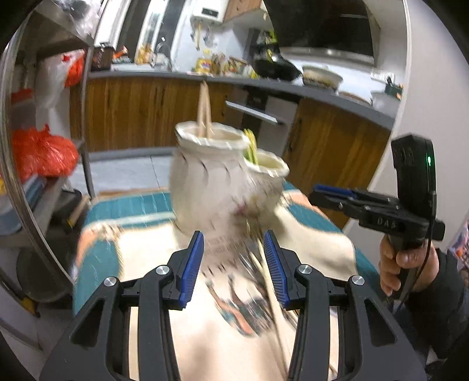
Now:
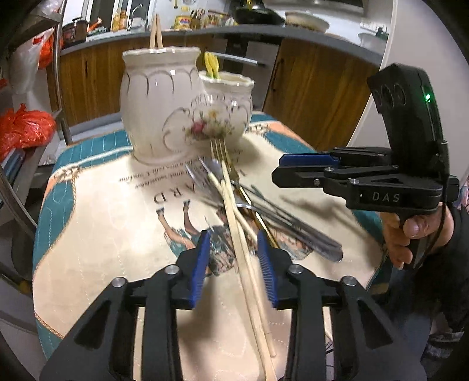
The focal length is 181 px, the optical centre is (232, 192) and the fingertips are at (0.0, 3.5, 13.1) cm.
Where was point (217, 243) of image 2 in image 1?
[258, 312]
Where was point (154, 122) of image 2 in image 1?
[206, 206]
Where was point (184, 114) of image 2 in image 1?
[231, 199]
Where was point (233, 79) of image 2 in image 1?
[270, 163]
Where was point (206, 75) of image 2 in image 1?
[246, 157]
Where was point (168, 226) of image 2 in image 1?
[218, 298]
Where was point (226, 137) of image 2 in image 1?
[260, 216]
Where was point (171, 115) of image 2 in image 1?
[221, 201]
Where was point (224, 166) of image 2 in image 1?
[260, 244]
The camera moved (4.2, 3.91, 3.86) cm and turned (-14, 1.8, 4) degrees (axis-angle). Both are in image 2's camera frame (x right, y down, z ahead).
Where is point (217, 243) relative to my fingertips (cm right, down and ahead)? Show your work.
Match in image 1: (258, 312)
Lens distortion: too large to triangulate
Depth by eye ~ 14.7 cm
Right of the camera ~ -1.3 cm
Down from the camera ~ 4.3 cm
From the fingertips = (right, down, depth) - fingertips = (-1.3, 4.3, 14.7) - (0.0, 3.5, 13.1) = (-1.3, 0.8, 1.6) cm
Would closing now pinch that exact spot? maybe
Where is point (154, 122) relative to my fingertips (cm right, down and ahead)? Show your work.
Match in image 1: (206, 206)
Lens distortion: too large to triangulate
Depth by eye ~ 15.7 cm
Right of the camera ~ -7.6 cm
Down from the camera ~ -6.9 cm
From the fingertips = (right, down, depth) - fingertips = (-7.6, -6.9, 15.7) - (0.0, 3.5, 13.1) = (-7.6, -10.4, 2.6) cm
Would closing now pinch that exact spot? no
